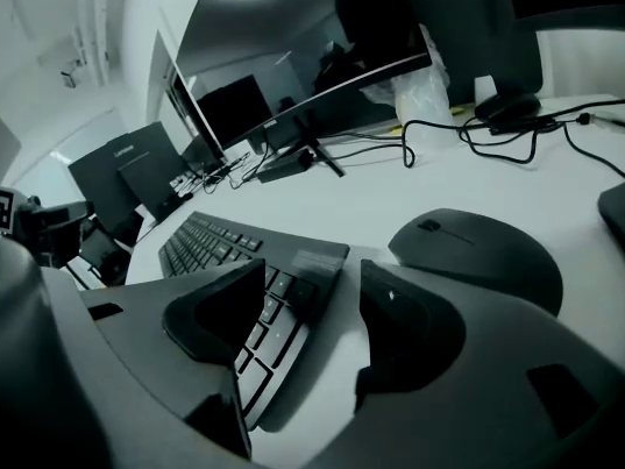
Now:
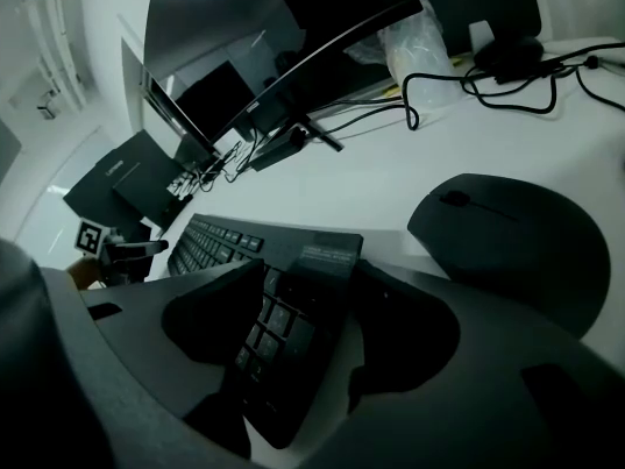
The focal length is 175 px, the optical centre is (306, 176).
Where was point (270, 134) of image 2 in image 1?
[280, 151]
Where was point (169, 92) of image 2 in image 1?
[190, 91]
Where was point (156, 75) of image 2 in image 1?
[182, 72]
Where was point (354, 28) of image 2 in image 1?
[374, 72]
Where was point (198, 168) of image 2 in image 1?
[203, 169]
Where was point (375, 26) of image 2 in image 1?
[391, 72]
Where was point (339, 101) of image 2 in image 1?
[348, 132]
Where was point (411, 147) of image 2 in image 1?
[403, 182]
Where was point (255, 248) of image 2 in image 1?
[253, 247]
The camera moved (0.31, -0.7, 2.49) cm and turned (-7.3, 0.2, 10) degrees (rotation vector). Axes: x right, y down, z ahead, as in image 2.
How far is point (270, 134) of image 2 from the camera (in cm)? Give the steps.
In image 1: (280, 151)
Lens distortion: small
Without the rotation = (280, 151) rotated by (7.3, -0.2, -10) degrees = (273, 133)
Disparity in x = 273 - 270 = 3 px, too small to triangulate
Depth by eye ≈ 52.0 cm
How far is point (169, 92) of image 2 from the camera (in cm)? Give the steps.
In image 1: (190, 91)
Lens distortion: too large to triangulate
Depth by eye ≈ 42.9 cm
